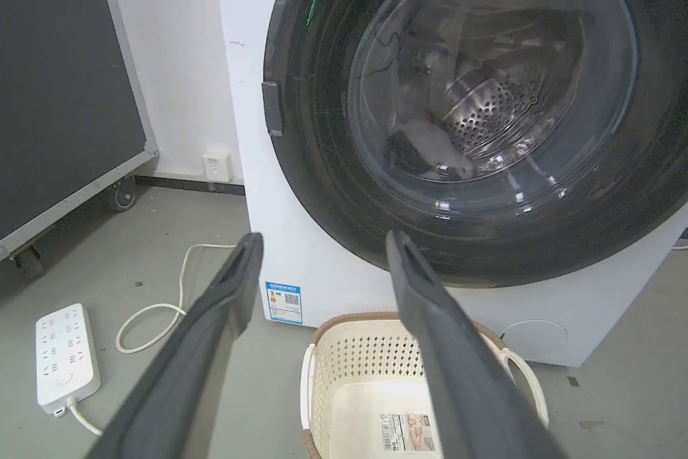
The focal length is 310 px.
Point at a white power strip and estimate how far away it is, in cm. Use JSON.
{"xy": [68, 380], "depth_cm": 54.3}
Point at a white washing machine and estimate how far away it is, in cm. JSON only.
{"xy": [507, 128], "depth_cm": 39.8}
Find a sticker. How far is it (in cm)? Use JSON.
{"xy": [283, 294], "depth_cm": 59.5}
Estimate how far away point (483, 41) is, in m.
0.35
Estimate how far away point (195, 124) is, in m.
1.06
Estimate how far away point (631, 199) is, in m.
0.33
